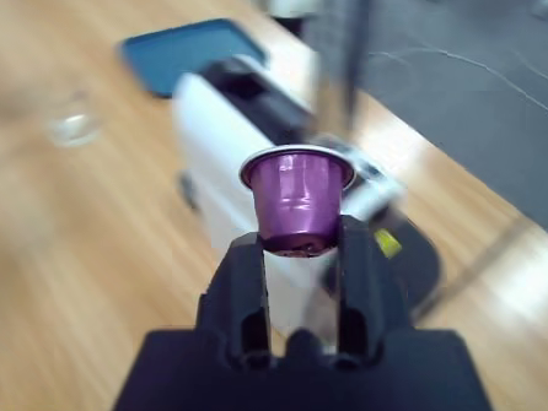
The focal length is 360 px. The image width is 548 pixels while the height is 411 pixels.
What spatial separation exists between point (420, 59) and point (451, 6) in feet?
2.547

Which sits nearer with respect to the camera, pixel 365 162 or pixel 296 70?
pixel 365 162

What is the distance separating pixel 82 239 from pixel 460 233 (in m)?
0.509

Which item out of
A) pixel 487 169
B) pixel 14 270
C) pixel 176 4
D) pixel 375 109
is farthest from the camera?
pixel 487 169

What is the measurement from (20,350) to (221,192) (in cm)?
27.2

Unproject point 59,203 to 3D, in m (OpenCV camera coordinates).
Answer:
(-0.275, -0.002, 0.493)

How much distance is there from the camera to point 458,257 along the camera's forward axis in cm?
49.3

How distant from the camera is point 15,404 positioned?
0.348m

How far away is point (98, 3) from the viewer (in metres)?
0.779

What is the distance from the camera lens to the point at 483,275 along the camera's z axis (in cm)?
47.8

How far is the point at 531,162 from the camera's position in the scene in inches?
67.54

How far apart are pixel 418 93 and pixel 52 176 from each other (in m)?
1.869

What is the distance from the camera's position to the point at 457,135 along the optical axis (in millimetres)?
1784

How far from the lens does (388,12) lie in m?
2.432

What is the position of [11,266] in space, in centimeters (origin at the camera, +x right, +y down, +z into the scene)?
(-30.1, 7.1, 43.4)

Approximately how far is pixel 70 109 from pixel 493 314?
0.676 meters

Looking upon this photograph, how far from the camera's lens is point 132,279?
0.436 m

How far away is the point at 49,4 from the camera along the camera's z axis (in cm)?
76.2

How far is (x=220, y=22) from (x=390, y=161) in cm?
44.3

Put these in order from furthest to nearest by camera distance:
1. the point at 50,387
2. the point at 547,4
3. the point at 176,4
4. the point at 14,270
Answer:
the point at 547,4
the point at 176,4
the point at 14,270
the point at 50,387

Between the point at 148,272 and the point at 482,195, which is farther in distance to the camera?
the point at 482,195

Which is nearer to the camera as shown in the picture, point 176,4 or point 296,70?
point 296,70

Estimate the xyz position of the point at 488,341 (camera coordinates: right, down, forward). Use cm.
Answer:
(26.7, 16.9, 42.1)
